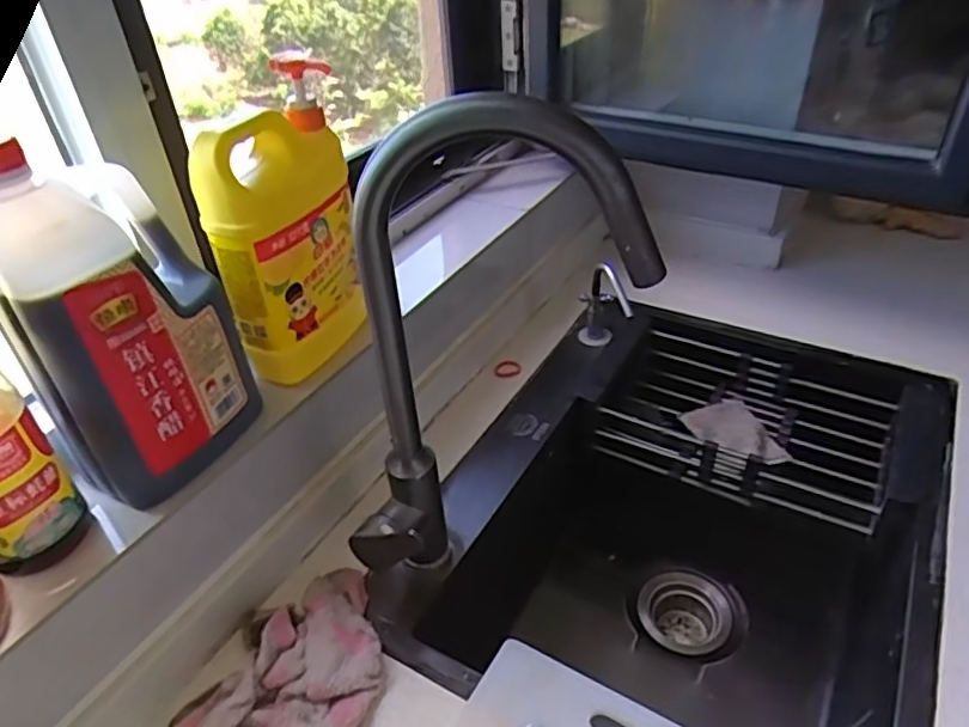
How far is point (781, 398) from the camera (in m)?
0.76
